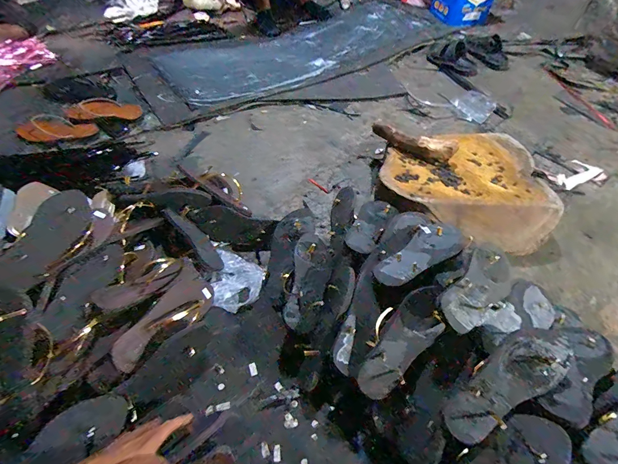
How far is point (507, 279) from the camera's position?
620 millimetres

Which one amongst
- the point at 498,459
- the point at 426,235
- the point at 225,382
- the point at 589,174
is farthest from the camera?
the point at 589,174

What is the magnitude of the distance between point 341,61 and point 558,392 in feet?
4.756

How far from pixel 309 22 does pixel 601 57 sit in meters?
1.359

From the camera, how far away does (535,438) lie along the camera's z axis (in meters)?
0.497

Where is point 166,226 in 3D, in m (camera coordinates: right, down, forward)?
(-0.347, -0.014, 0.800)

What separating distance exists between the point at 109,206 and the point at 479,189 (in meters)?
1.016

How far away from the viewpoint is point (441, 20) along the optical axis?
1714 millimetres

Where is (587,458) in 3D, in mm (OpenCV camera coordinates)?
(394, 319, 465)

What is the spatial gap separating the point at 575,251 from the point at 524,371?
0.508 meters

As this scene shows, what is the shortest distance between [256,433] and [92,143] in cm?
97.9

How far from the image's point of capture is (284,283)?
746 mm

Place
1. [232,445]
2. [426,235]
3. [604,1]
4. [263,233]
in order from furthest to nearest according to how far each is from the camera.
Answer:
[604,1], [263,233], [426,235], [232,445]

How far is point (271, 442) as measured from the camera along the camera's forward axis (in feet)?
1.902

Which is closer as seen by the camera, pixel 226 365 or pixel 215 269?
pixel 226 365

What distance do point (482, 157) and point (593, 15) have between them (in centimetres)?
98.4

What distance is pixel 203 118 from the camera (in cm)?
120.1

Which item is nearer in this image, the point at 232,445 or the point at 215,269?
the point at 232,445

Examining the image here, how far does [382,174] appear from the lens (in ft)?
3.123

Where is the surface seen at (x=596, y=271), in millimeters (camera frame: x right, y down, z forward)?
(713, 99, 814)

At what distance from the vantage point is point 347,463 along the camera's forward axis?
557 mm

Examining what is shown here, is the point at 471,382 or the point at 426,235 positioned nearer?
the point at 471,382

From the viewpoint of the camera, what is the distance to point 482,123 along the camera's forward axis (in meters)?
1.258
